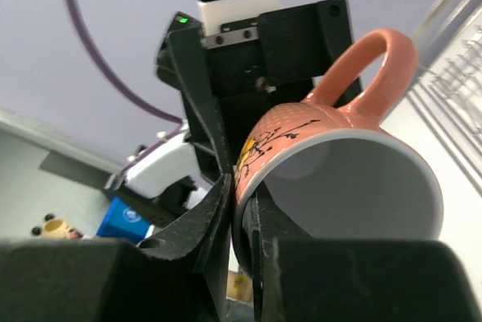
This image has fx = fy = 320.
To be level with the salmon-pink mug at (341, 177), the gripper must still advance 0.020 metres.
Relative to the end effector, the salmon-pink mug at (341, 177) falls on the right.
